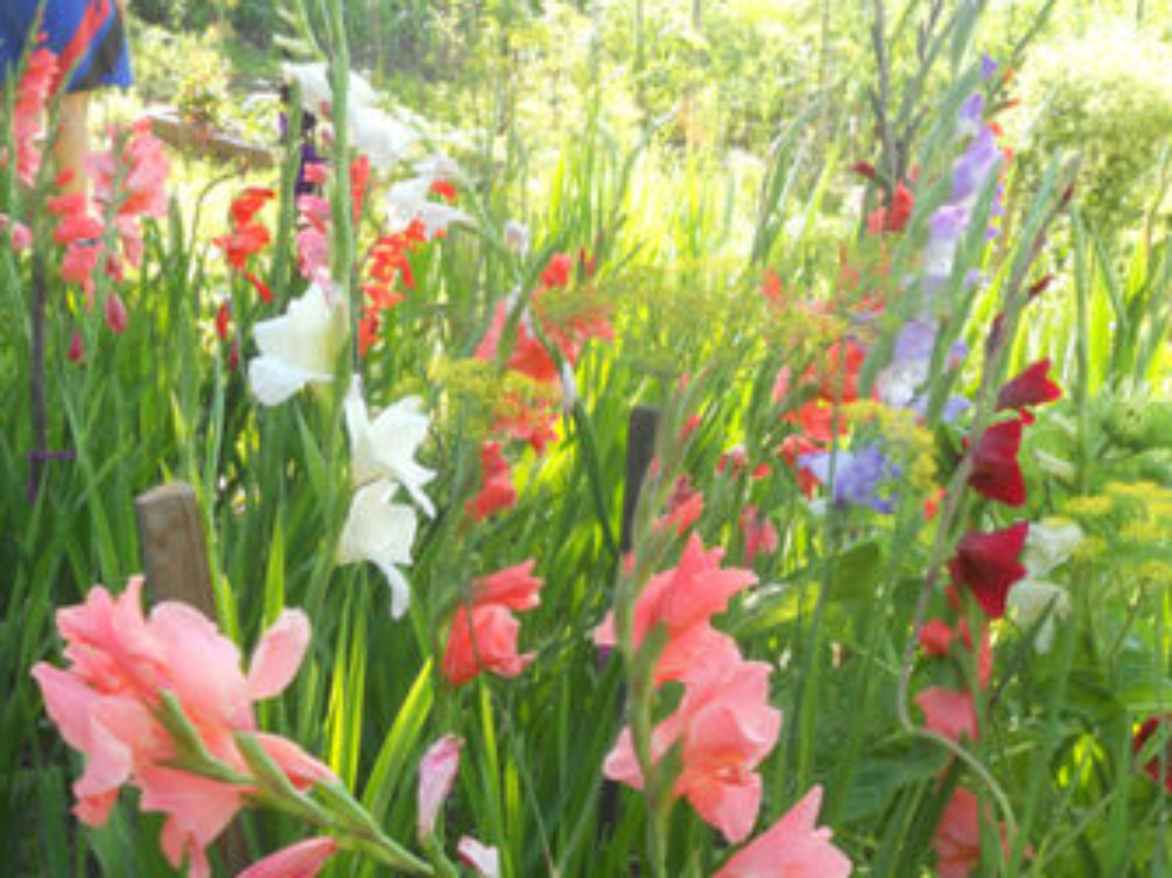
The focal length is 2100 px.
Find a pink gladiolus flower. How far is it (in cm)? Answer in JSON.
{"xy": [134, 711], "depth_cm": 101.5}
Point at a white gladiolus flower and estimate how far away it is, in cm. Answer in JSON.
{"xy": [379, 536], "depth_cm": 132.0}
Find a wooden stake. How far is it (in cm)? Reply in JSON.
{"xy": [194, 585], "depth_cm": 130.3}
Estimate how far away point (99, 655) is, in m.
1.016
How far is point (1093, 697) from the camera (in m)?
1.636
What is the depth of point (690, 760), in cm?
109.1
